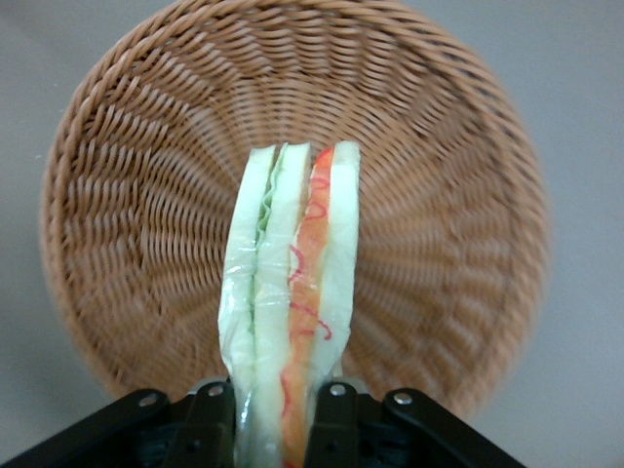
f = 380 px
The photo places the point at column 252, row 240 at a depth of six inches.
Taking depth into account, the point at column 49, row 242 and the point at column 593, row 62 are fourteen inches apart.
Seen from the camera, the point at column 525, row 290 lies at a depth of eight inches.
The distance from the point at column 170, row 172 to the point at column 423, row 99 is seven inches.
